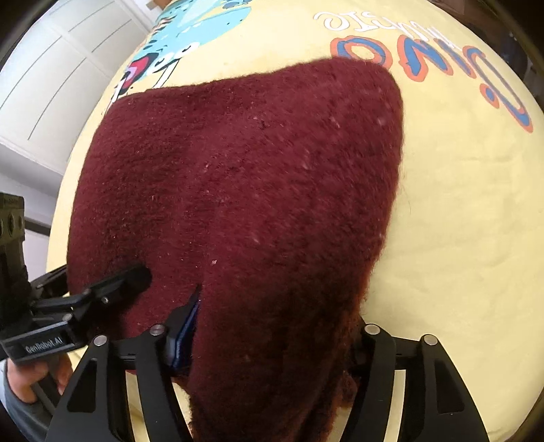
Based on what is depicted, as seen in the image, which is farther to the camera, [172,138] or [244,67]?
[244,67]

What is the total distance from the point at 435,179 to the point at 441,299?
94mm

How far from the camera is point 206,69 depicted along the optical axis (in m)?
0.24

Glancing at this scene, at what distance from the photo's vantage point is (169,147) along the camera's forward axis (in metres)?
0.14

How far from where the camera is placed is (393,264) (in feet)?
0.42

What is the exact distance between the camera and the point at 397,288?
0.12 meters

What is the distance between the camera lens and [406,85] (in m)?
0.14

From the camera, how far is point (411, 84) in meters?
0.14

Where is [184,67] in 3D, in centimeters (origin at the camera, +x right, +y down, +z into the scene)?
(-15.5, -30.6, 27.2)

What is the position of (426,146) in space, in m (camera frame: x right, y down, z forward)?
(0.135, -0.074, 0.131)

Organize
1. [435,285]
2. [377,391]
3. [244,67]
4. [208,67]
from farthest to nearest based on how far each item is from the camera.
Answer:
[208,67]
[244,67]
[435,285]
[377,391]

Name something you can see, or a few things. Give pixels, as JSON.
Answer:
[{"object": "garment", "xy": [237, 177]}]

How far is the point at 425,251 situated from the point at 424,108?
0.14 metres

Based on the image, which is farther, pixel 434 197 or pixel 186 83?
pixel 186 83

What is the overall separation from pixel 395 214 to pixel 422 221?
0.02 meters

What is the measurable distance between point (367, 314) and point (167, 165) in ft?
0.58

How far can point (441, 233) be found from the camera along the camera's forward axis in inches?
4.64

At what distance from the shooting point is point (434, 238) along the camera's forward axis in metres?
0.12
